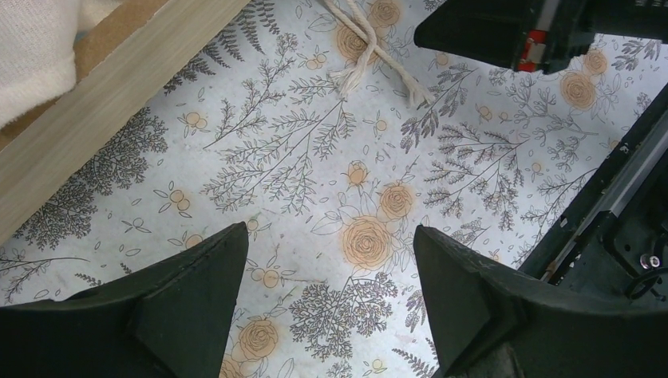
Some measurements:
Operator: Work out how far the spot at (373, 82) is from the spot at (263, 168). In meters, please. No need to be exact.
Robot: 0.12
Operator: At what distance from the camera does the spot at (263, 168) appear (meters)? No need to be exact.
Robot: 0.27
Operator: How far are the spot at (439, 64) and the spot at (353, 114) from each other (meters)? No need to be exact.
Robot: 0.10
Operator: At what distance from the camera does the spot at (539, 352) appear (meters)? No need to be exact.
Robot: 0.06
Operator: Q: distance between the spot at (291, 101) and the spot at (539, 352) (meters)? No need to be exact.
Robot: 0.25
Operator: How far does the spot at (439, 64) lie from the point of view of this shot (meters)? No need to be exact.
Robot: 0.31
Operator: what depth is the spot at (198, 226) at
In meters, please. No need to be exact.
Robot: 0.25
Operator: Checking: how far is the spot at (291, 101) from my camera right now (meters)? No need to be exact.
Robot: 0.28
